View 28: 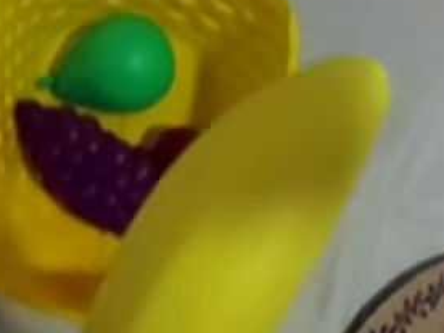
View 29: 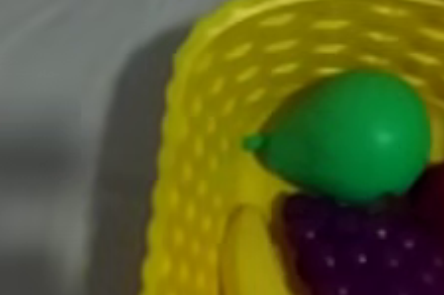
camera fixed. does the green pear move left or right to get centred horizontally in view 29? left
